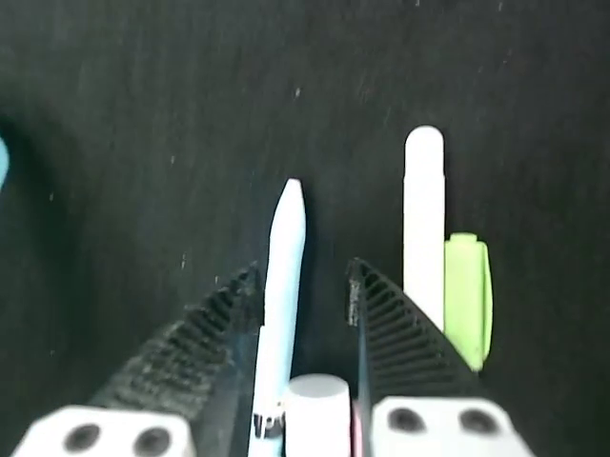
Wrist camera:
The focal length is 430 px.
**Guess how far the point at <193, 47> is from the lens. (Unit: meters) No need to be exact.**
The camera is 0.15 m from the point at <193, 47>.

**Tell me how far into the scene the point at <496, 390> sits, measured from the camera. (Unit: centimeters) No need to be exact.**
The point at <496, 390> sits about 14 cm away.

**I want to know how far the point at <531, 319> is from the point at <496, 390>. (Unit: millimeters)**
The distance is about 26 mm.

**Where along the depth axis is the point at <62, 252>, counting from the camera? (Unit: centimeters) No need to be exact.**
Depth: 15 cm.

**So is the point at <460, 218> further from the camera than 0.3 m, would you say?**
no

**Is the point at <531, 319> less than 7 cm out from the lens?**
no

